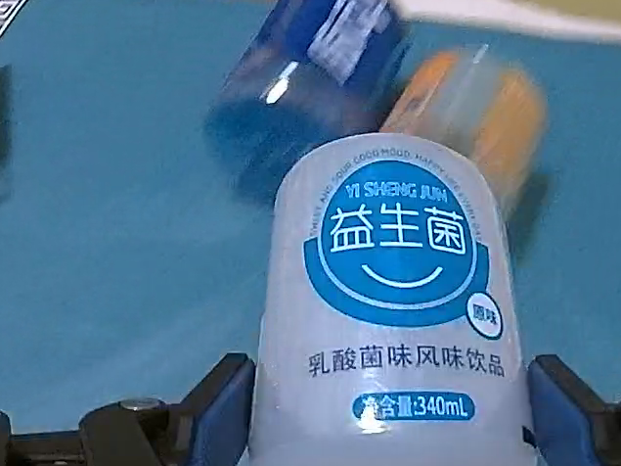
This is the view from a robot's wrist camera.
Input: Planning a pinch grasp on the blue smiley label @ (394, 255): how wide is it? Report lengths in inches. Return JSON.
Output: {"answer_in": 1.3}
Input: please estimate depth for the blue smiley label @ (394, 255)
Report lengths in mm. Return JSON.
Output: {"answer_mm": 130}
